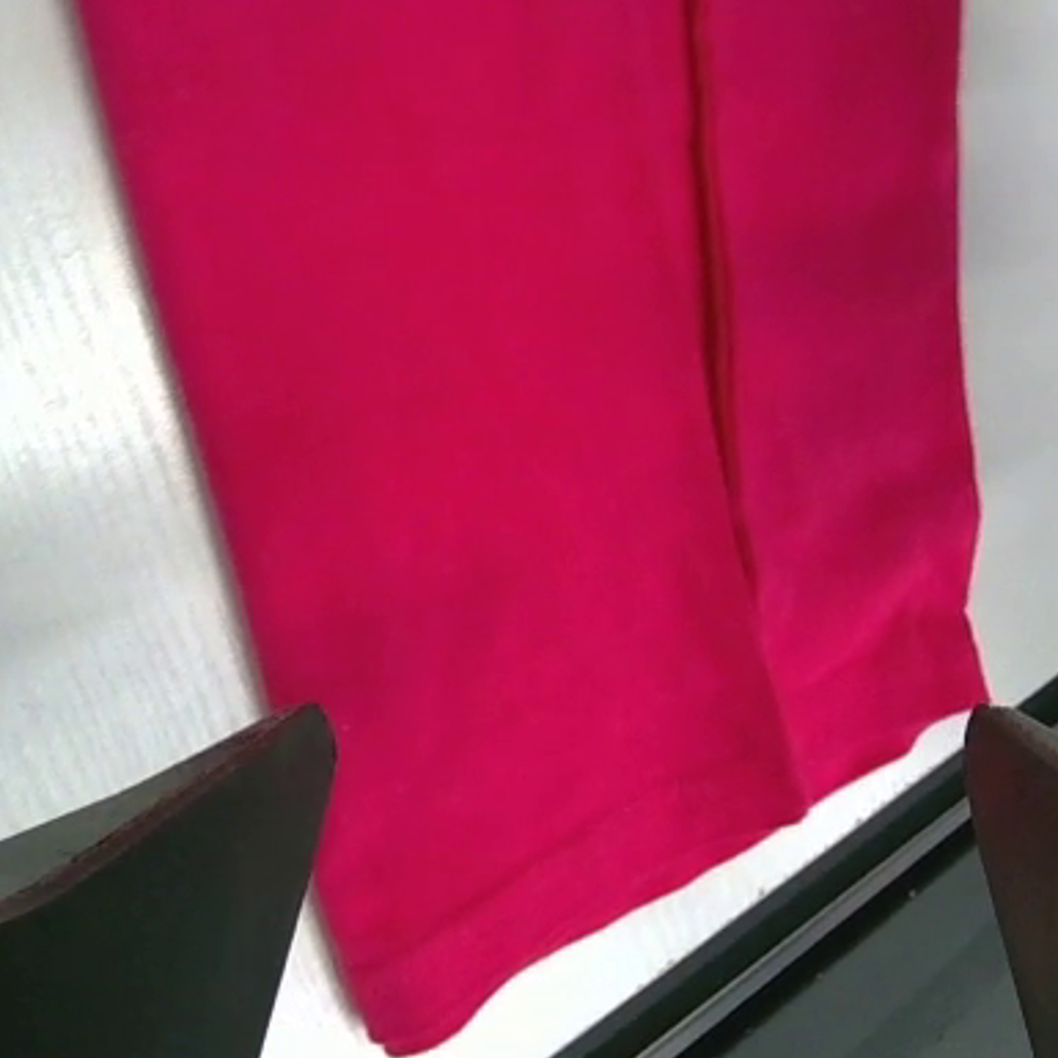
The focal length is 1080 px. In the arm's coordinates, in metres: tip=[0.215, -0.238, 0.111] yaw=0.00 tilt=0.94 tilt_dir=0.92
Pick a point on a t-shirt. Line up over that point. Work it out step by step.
T-shirt: pixel (539, 394)
Where the gripper would land: (349, 621)
Gap right in the picture ≈ 0.047 m
Gap up in the picture ≈ 0.047 m
Picture right, in the arm's axes = (cos(yaw), sin(yaw)) = (cos(0.00), sin(0.00)) = (1.000, 0.000)
Picture up, in the arm's axes = (-sin(yaw), cos(yaw)) = (0.000, 1.000)
Move = gap right × picture right + gap up × picture up = 0.047 × (1.000, 0.000) + 0.047 × (0.000, 1.000) = (0.047, 0.047) m
New position = tip + move = (0.215, -0.238) + (0.047, 0.047) = (0.262, -0.191) m
Distance to move = √(0.047² + 0.047²) = 0.066 m
Lined up already (within 0.02 m)? 0.066 ≥ 0.02, so no
